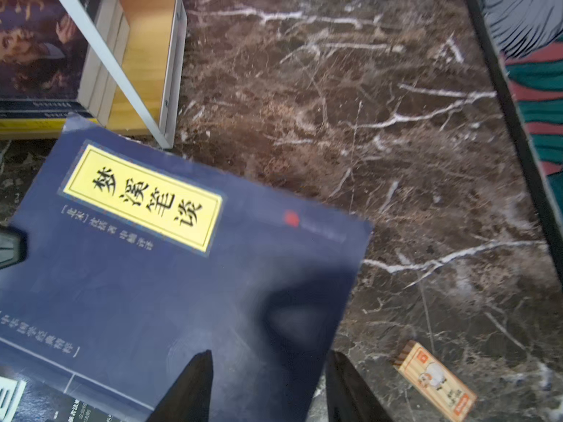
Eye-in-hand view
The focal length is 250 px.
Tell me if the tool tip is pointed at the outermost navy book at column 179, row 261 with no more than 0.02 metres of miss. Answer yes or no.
no
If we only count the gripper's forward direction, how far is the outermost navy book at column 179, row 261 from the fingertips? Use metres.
Approximately 0.055 metres.
